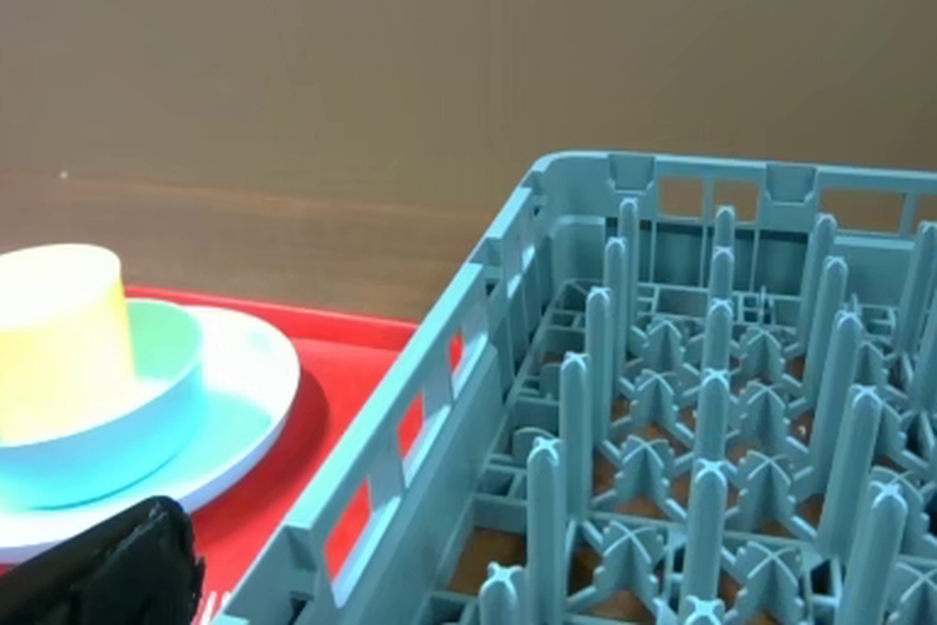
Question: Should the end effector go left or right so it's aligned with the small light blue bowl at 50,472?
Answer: Left

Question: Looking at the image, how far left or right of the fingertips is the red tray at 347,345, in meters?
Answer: 0.135 m left

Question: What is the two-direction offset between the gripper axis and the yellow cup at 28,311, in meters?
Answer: 0.228 m left, 0.089 m down

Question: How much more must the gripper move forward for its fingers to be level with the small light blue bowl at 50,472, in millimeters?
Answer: 178 mm

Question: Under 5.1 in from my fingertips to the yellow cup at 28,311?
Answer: No

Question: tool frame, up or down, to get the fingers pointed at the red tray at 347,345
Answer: Down

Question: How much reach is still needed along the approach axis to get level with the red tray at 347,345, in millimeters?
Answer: 329 mm

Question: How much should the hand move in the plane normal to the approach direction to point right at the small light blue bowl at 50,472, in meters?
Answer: 0.213 m left, 0.145 m down

